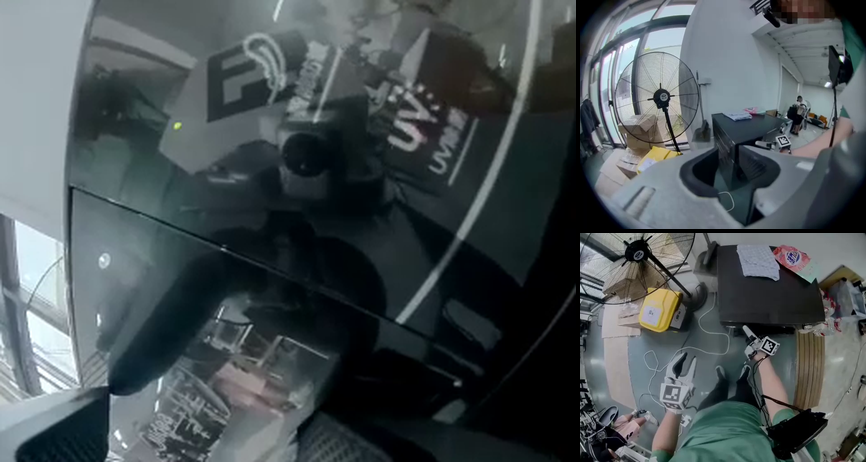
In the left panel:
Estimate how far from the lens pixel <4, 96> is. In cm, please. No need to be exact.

64 centimetres

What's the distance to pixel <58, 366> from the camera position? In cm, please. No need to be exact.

151 centimetres

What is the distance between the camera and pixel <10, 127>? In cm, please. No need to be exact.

68 centimetres

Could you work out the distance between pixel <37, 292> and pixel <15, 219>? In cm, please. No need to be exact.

98 centimetres

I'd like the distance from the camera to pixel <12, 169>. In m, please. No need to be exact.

0.73 metres

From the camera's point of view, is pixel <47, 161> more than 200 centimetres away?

no

